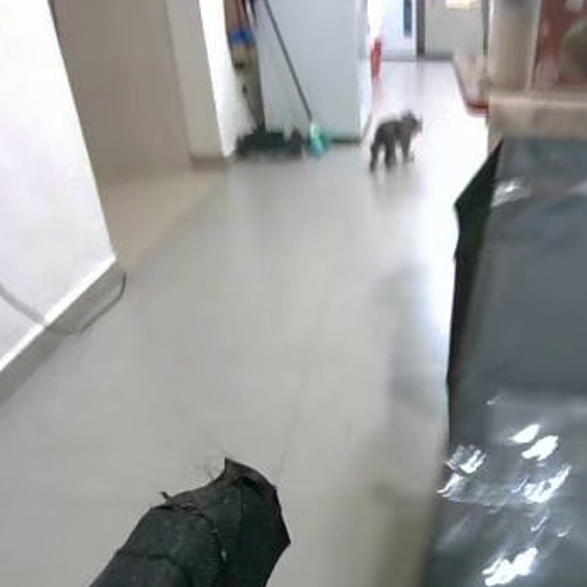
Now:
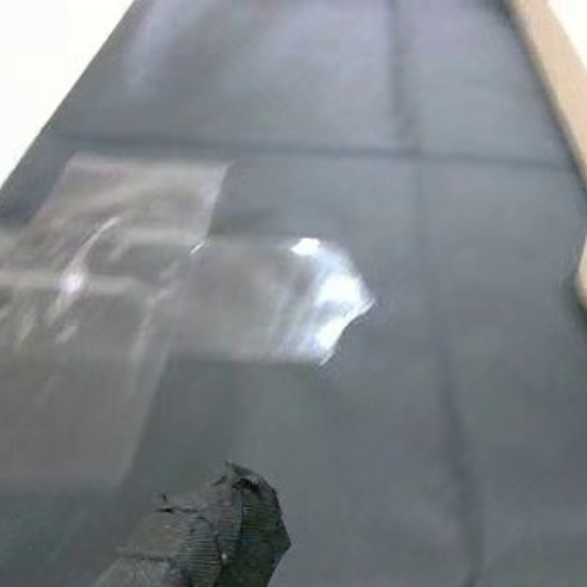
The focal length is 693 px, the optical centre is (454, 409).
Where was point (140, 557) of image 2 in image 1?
on the gripper
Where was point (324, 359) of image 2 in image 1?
out of view
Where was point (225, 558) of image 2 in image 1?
on the gripper
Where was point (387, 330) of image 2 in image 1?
out of view
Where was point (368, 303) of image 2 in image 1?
out of view
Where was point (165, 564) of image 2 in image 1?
on the gripper
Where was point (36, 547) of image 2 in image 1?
out of view
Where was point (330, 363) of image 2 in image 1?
out of view
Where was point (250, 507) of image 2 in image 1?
on the gripper
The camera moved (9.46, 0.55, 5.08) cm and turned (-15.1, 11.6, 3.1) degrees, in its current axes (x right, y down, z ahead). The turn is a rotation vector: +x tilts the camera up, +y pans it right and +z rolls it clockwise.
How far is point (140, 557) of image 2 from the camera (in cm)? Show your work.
Same point in image 1: it moves with the camera, so can't triangulate
Estimated depth ≈ 7.3 cm
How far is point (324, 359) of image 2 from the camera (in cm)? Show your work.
Same point in image 1: out of view, so can't triangulate
Estimated depth ≈ 21.0 cm
